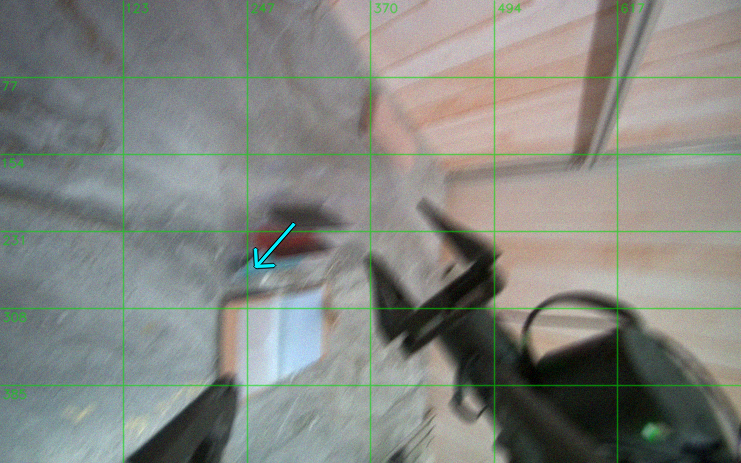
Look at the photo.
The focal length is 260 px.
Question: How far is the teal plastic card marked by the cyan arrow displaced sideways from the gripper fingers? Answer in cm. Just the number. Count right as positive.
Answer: -11.8

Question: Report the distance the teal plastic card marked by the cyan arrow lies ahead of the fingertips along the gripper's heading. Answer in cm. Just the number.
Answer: 18.0

